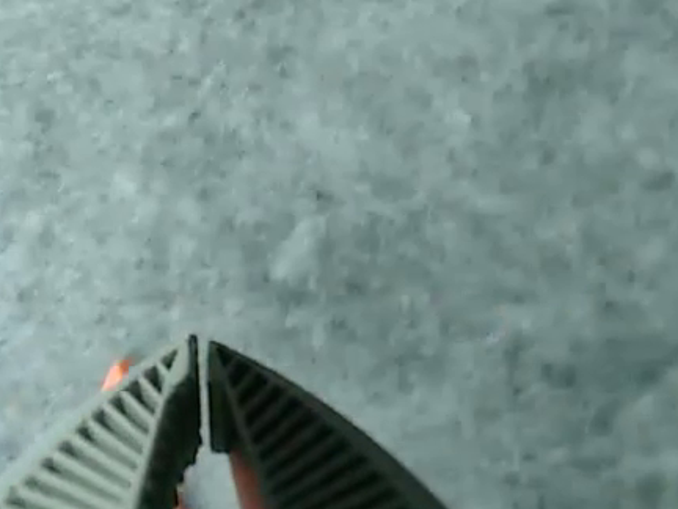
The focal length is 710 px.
Find the depth of the surface at (204,123). Reply in plain English.
Answer:
The estimated depth of the surface at (204,123) from the camera is 15.4 cm.
Based on this photo, what's the distance between the surface at (614,300) and the surface at (88,102)? Reply in plain English.
Answer:
As the crow flies, the surface at (614,300) to the surface at (88,102) is 12.1 cm.
Now find how far the surface at (609,360) is from the surface at (204,123). Reply in plain English.
Answer:
A straight line from the surface at (204,123) to the surface at (609,360) would be 10.0 cm long.
